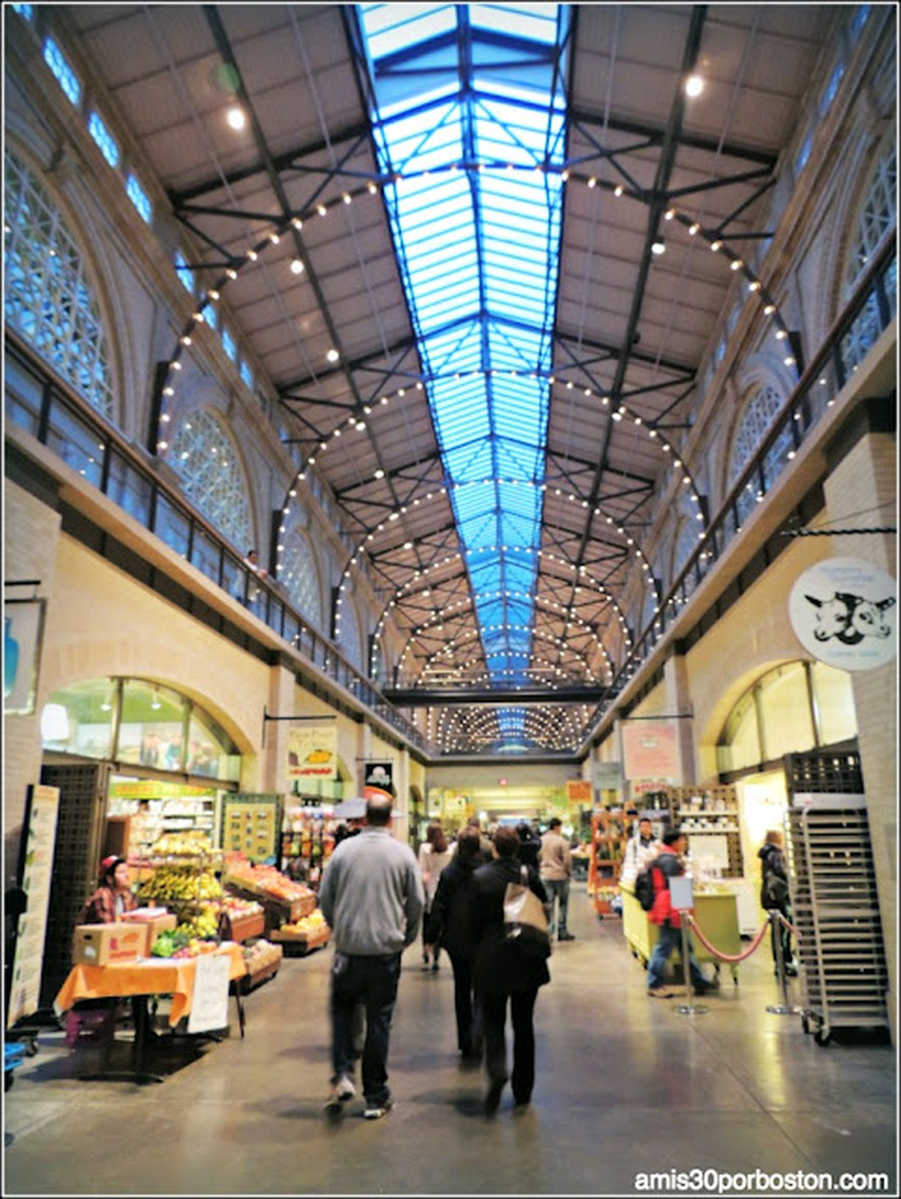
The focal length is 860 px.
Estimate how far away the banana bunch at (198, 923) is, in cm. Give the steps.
Edge pixels: (177, 923), (219, 924)
True size ≈ 37.3 cm
Size in the image = √((219 - 177)² + (924 - 923)²) = 42 px
Depth = focal length · true size / size in the image = 860 · 37.3 / 42 = 763.8 cm
